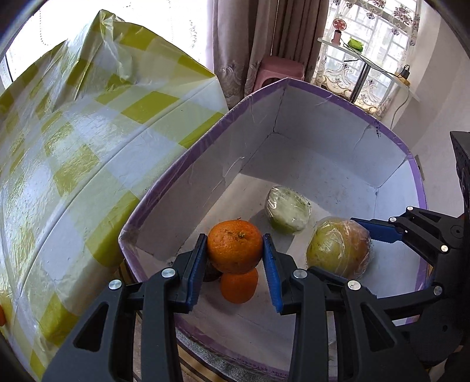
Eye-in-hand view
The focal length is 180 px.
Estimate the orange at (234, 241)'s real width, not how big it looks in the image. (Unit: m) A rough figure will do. 0.03
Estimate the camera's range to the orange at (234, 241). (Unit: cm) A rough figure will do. 10
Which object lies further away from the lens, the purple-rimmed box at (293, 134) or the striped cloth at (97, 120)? purple-rimmed box
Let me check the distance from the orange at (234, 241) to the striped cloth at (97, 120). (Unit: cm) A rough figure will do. 23
